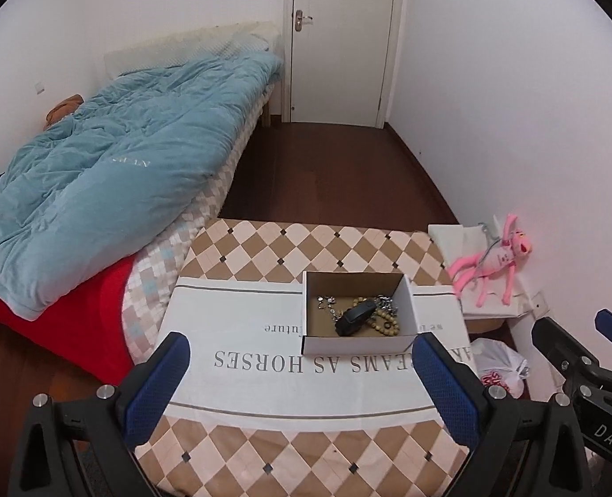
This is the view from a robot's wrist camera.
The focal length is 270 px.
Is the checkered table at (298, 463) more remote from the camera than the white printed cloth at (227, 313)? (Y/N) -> N.
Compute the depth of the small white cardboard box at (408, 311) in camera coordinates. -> 41.5 cm.
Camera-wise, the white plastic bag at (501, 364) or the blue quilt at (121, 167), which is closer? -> The blue quilt.
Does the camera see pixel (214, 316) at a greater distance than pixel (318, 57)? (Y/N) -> N.
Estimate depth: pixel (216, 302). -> 47.0 cm.
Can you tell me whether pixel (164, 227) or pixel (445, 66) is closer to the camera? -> Pixel (164, 227).
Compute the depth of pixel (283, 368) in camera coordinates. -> 39.4 cm.
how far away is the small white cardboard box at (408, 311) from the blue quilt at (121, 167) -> 62.4 cm.
